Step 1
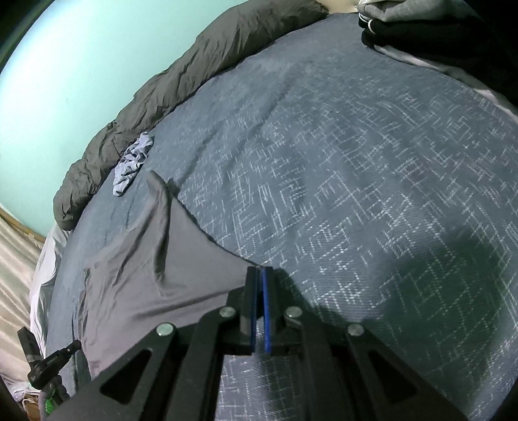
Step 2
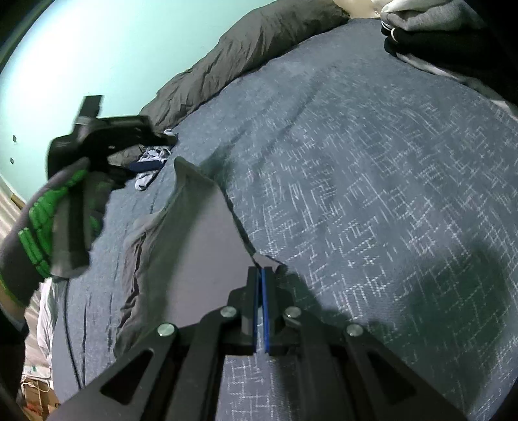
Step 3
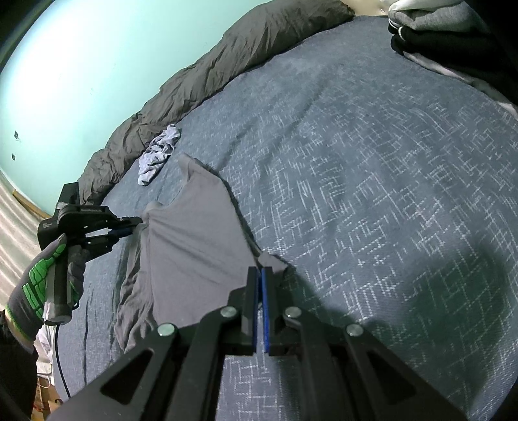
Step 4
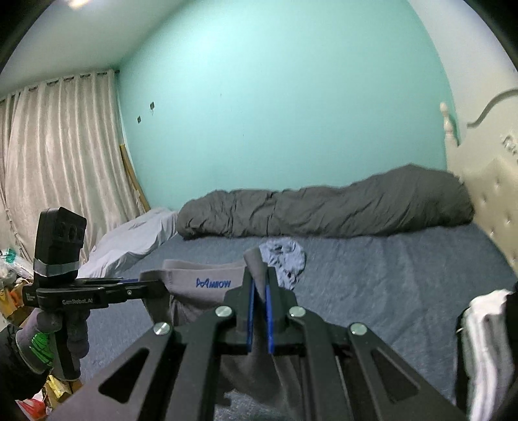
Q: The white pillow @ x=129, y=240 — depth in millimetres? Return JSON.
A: {"estimate_mm": 1345}
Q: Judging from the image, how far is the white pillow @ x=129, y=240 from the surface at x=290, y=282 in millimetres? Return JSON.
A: {"estimate_mm": 1315}
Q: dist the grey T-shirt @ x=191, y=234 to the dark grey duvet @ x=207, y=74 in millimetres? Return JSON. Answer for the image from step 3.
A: {"estimate_mm": 719}
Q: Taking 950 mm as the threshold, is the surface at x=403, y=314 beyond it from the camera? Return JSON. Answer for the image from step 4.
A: {"estimate": false}
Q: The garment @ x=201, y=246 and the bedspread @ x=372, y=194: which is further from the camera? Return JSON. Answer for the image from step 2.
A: {"estimate": "garment"}
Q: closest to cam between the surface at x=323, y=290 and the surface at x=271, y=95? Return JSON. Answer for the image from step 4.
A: {"estimate": "surface at x=323, y=290"}
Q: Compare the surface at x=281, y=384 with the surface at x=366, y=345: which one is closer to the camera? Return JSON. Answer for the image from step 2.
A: {"estimate": "surface at x=366, y=345"}
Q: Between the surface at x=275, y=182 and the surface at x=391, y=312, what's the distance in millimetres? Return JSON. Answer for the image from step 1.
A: {"estimate_mm": 129}
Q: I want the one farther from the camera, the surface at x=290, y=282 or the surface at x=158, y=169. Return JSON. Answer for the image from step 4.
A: {"estimate": "surface at x=158, y=169"}
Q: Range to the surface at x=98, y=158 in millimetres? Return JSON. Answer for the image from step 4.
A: {"estimate_mm": 1448}
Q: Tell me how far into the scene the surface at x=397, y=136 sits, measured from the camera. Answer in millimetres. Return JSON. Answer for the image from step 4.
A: {"estimate_mm": 822}
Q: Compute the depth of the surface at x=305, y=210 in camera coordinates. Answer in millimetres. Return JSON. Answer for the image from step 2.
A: {"estimate_mm": 156}
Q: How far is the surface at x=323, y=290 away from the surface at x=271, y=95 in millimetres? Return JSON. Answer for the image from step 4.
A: {"estimate_mm": 1081}
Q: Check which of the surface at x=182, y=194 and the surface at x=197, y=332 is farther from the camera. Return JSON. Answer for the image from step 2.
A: {"estimate": "surface at x=182, y=194"}
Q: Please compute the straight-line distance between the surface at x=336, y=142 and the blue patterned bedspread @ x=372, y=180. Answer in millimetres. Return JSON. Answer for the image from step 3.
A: {"estimate_mm": 63}
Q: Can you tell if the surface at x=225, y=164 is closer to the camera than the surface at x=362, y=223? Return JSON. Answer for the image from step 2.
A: {"estimate": false}
